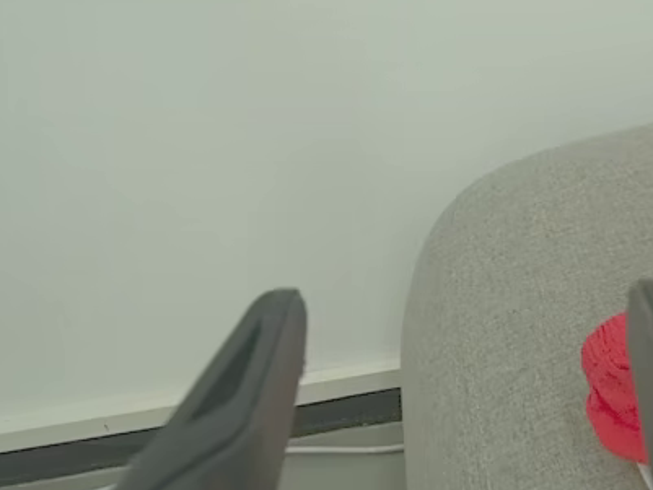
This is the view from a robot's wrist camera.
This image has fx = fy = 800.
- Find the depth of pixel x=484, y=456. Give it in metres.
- about 0.294 metres
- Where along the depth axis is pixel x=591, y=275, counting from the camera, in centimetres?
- about 33.4 centimetres
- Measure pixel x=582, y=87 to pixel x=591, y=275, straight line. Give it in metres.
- about 0.293 metres
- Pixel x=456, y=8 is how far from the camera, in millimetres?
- about 552 millimetres
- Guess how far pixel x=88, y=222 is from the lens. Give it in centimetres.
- about 66.8 centimetres
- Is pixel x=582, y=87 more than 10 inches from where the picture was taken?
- yes
